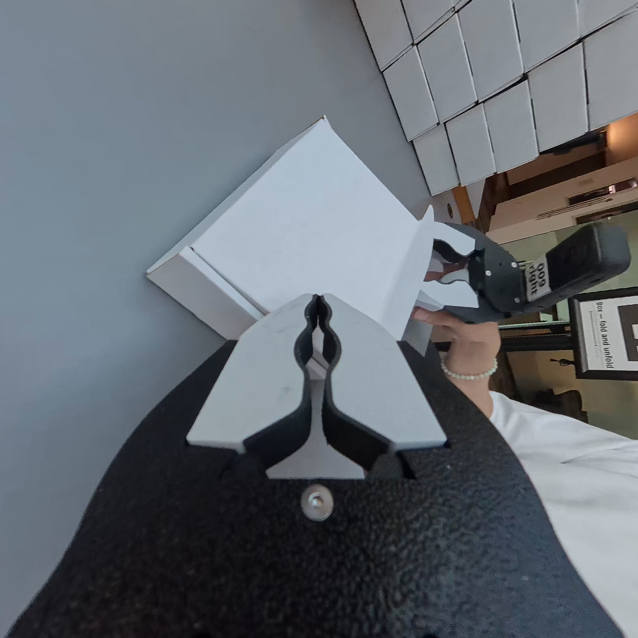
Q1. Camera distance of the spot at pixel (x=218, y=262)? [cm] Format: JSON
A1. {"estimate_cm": 12.1}

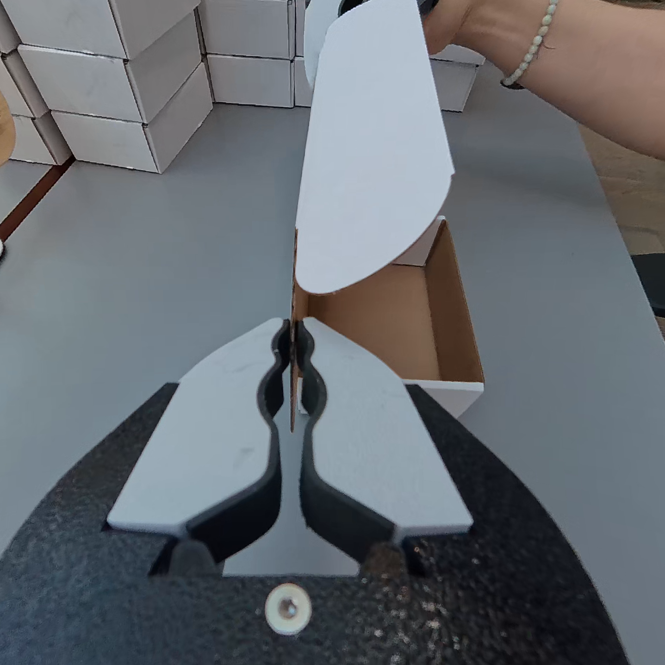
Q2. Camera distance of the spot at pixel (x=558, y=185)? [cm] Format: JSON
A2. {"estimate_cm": 43.9}

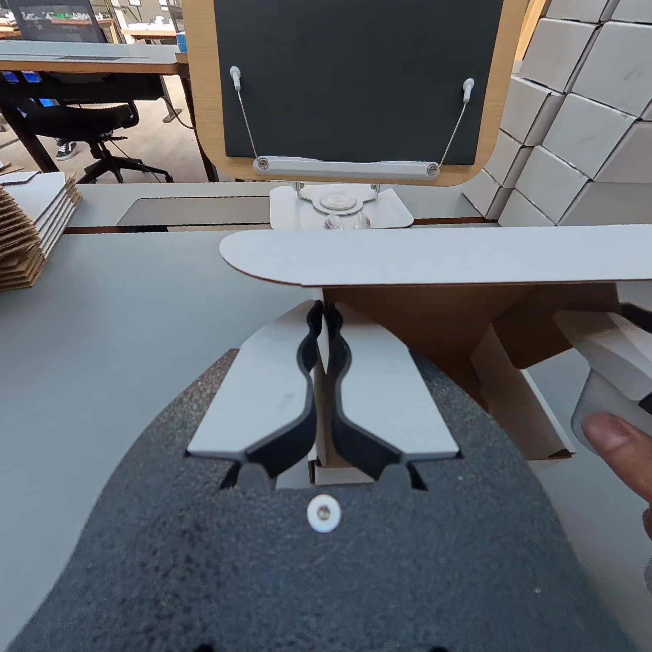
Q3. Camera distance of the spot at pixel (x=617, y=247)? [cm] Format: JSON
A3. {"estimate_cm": 10.1}

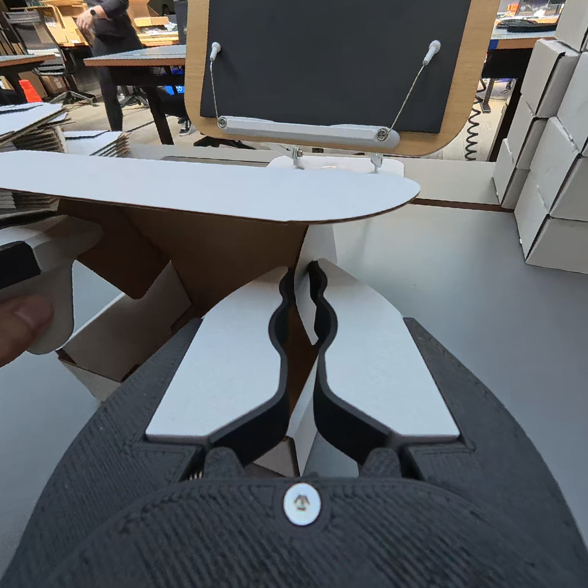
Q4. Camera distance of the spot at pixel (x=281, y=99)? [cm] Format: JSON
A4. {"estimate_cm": 35.1}

